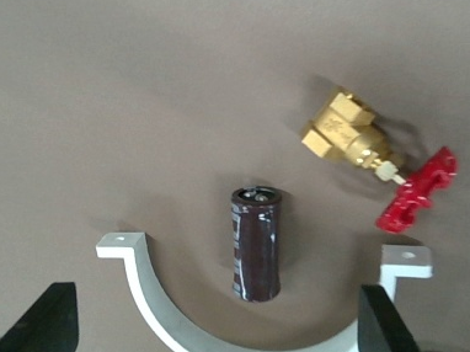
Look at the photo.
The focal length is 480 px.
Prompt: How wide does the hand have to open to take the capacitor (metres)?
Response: 0.025 metres.

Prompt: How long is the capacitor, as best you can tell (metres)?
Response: 0.066 metres.

